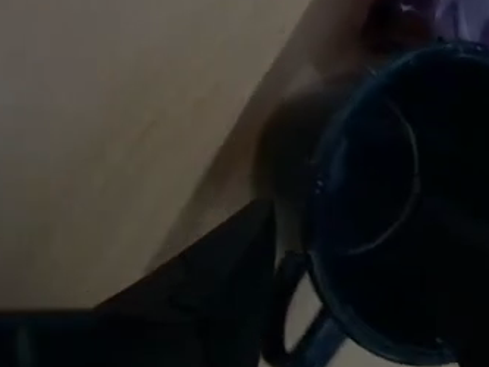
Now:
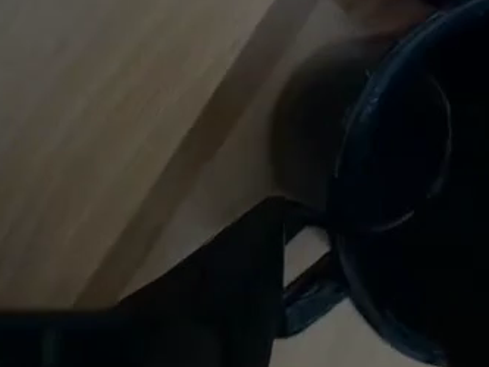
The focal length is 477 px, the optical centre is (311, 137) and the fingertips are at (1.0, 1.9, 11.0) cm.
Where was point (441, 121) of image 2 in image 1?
[407, 151]
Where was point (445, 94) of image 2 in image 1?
[410, 126]
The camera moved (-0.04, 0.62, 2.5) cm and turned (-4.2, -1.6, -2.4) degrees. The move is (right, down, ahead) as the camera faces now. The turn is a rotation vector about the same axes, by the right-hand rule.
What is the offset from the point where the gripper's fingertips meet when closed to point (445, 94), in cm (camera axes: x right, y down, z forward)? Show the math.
Match in image 1: (410, 126)
Lens distortion: small
Corrected for the turn = (410, 126) rotated by (4.2, 1.6, 2.4) degrees = (426, 95)
Disparity in x = 426 − 445 = -19 px
Pixels from centre = 426 − 311 = 115 px
Depth = (focal length × move right − pixels from centre × move ahead) ÷ disparity = (477 × (-0.04) − 115 × 2.5) ÷ (-19) = (-19.08 − 287.5) ÷ (-19) = -306.58 ÷ (-19) = 16.1 cm
Right of the camera = (x − centre x) × depth ÷ focal length = (445 − 311) × 16.1 ÷ 477 = 4.5 cm
Down from the camera = (y − centre y) × depth ÷ focal length = (94 − 137) × 16.1 ÷ 477 = -1.5 cm
Offset = (right, down, depth) − fingertips = (4.5, -1.5, 16.1) − (1.0, 1.9, 11.0) = (3.5, -3.4, 5.1) cm
Between the fingers? no
